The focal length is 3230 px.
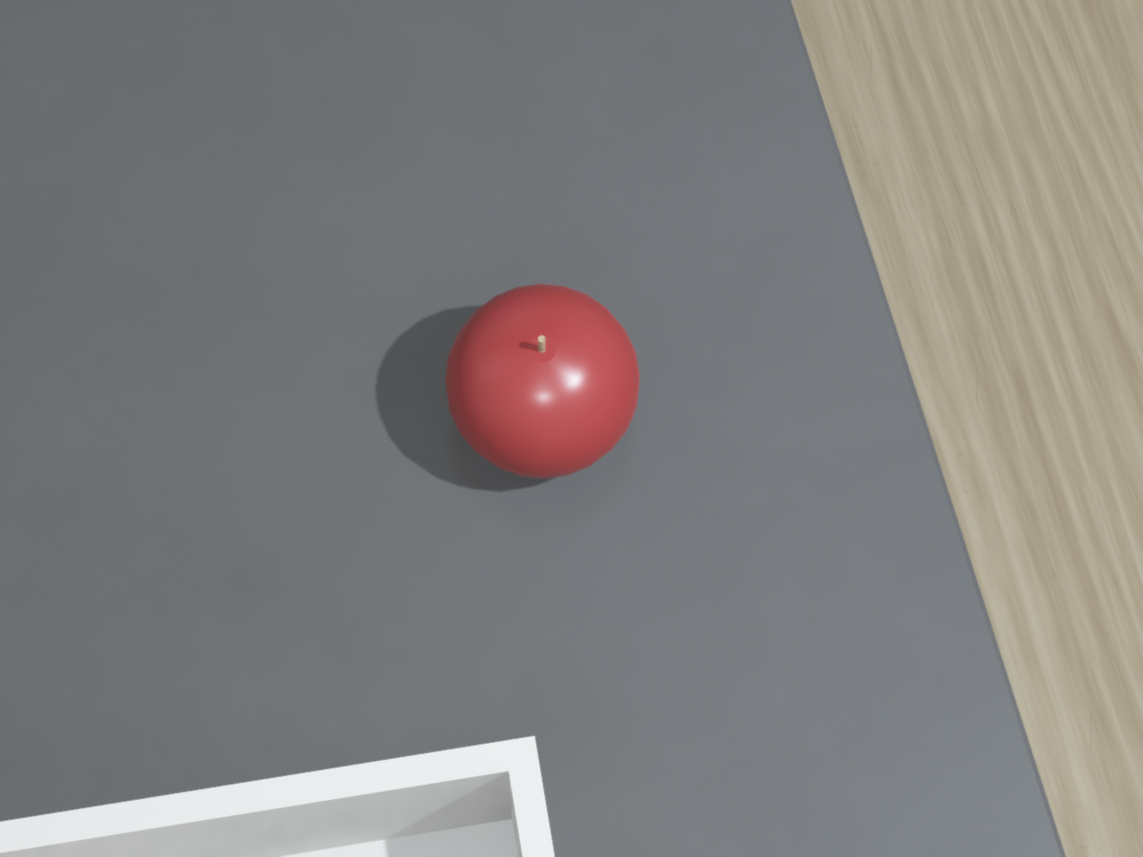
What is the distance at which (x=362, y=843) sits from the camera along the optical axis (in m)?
1.124

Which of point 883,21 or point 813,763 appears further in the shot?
point 883,21

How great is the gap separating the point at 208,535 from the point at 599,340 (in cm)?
16.2

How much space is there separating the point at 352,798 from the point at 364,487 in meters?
0.150

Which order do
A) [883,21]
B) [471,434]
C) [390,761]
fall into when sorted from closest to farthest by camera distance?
1. [390,761]
2. [471,434]
3. [883,21]

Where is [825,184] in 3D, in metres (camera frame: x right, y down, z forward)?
(0.095, -0.092, 1.211)

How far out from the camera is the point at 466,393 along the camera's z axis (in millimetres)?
1129

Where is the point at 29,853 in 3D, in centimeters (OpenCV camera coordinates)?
(-17.8, 13.9, 105.7)

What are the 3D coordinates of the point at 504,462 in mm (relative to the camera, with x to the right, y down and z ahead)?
(-24, 12, 1137)

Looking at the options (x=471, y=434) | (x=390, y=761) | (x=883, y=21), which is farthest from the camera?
(x=883, y=21)

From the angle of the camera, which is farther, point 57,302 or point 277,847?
point 57,302

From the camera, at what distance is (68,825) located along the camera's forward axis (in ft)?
3.454

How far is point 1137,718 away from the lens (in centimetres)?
186.4

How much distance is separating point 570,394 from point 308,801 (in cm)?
17.1

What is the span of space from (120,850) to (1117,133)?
1.083m

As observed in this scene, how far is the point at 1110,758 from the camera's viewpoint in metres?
1.856

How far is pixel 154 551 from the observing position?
116.3 centimetres

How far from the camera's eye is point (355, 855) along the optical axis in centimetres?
112.3

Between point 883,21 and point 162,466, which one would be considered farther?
point 883,21

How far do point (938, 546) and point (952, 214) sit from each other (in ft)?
2.723

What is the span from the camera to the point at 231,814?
1.054 metres

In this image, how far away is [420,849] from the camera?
1123 mm

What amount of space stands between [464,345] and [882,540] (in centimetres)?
16.8
